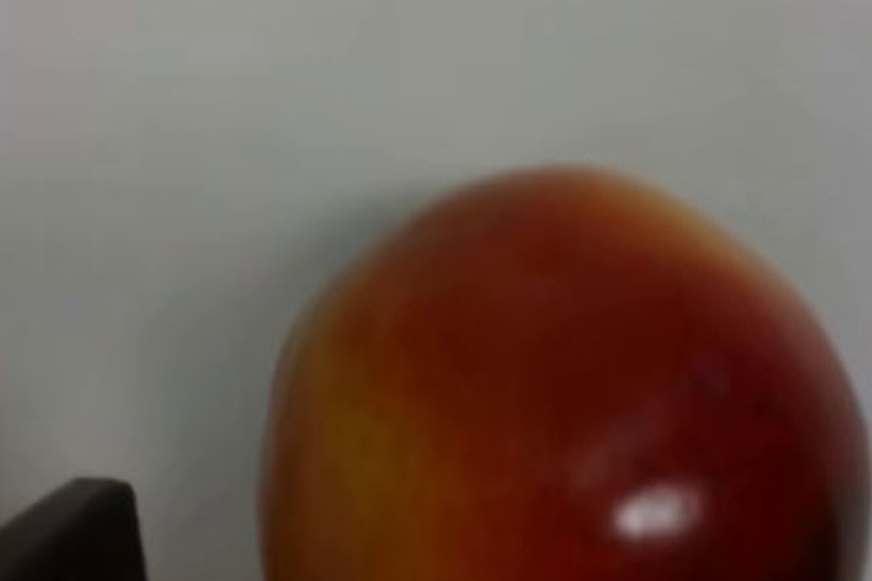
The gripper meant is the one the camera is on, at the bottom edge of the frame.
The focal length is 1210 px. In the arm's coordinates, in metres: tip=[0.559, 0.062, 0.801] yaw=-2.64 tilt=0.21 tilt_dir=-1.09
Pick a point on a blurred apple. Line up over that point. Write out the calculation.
Blurred apple: at (563, 462)
Going straight down, the gripper lands at: (566, 561)
Error right in the picture: about -0.001 m
Error up in the picture: about 0.015 m
Picture right, in the arm's axes = (cos(yaw), sin(yaw)) = (cos(-2.64), sin(-2.64)) = (-0.877, -0.481)
Picture up, in the arm's axes = (-sin(yaw), cos(yaw)) = (0.481, -0.877)
Move = error right * picture right + error up * picture up = -0.001 * (-0.877, -0.481) + 0.015 * (0.481, -0.877) = (0.008, -0.013) m
New position = tip + move = (0.559, 0.062) + (0.008, -0.013) = (0.567, 0.049) m
Length of the move = sqrt(0.008^2 + (-0.013)^2) = 0.015 m
Lined up already (within 0.02 m)? 0.015 < 0.02, so yes
